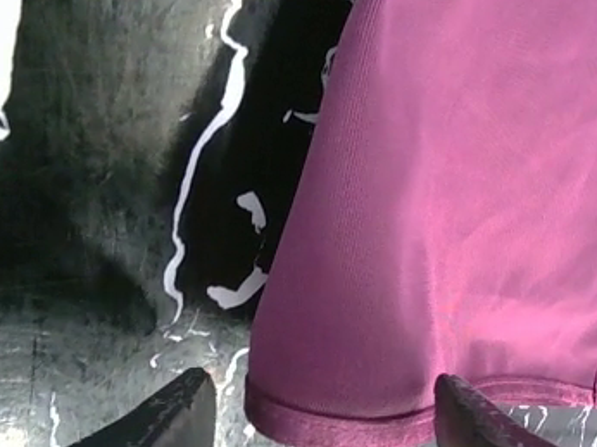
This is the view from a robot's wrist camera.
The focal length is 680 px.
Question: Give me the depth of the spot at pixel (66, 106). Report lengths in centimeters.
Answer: 12 centimeters

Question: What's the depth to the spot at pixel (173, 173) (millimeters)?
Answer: 135 millimeters

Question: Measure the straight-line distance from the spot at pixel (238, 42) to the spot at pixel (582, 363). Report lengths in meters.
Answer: 0.23 meters

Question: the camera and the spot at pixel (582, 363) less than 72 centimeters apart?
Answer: yes

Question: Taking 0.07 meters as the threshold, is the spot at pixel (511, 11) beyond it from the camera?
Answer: yes

